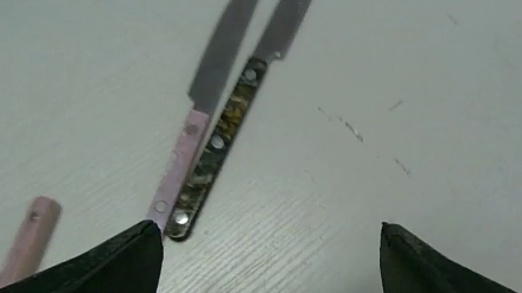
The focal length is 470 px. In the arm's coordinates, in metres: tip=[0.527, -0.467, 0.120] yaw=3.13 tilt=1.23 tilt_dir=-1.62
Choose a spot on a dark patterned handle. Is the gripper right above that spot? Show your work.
Dark patterned handle: at (195, 191)
Spot straight below the gripper: (260, 277)
Offset right in the picture ≈ -0.036 m
Offset up in the picture ≈ 0.044 m
Picture right, in the arm's axes = (cos(yaw), sin(yaw)) = (cos(3.13), sin(3.13)) = (-1.000, 0.012)
Picture up, in the arm's axes = (-sin(yaw), cos(yaw)) = (-0.012, -1.000)
Move = offset right × picture right + offset up × picture up = -0.036 × (-1.000, 0.012) + 0.044 × (-0.012, -1.000) = (0.035, -0.044) m
Goal = tip + move = (0.527, -0.467) + (0.035, -0.044) = (0.562, -0.511) m
Length of the move = √(0.035² + (-0.044)²) = 0.056 m
Lined up (within 0.02 m)? 0.056 ≥ 0.02, so no
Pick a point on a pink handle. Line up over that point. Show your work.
Pink handle: at (188, 147)
Spot straight below the gripper: (260, 277)
Offset right in the picture ≈ -0.041 m
Offset up in the picture ≈ 0.069 m
Picture right, in the arm's axes = (cos(yaw), sin(yaw)) = (cos(3.13), sin(3.13)) = (-1.000, 0.012)
Picture up, in the arm's axes = (-sin(yaw), cos(yaw)) = (-0.012, -1.000)
Move = offset right × picture right + offset up × picture up = -0.041 × (-1.000, 0.012) + 0.069 × (-0.012, -1.000) = (0.040, -0.069) m
Goal = tip + move = (0.527, -0.467) + (0.040, -0.069) = (0.567, -0.536) m
Length of the move = √(0.040² + (-0.069)²) = 0.080 m
Already lined up (within 0.02 m)? 0.080 ≥ 0.02, so no
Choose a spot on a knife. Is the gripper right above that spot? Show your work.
Knife: at (292, 5)
Spot straight below the gripper: (260, 277)
Offset right in the picture ≈ 0.017 m
Offset up in the picture ≈ 0.168 m
Picture right, in the arm's axes = (cos(yaw), sin(yaw)) = (cos(3.13), sin(3.13)) = (-1.000, 0.012)
Picture up, in the arm's axes = (-sin(yaw), cos(yaw)) = (-0.012, -1.000)
Move = offset right × picture right + offset up × picture up = 0.017 × (-1.000, 0.012) + 0.168 × (-0.012, -1.000) = (-0.019, -0.168) m
Goal = tip + move = (0.527, -0.467) + (-0.019, -0.168) = (0.508, -0.635) m
Length of the move = √((-0.019)² + (-0.168)²) = 0.169 m
Lined up (within 0.02 m)? 0.169 ≥ 0.02, so no
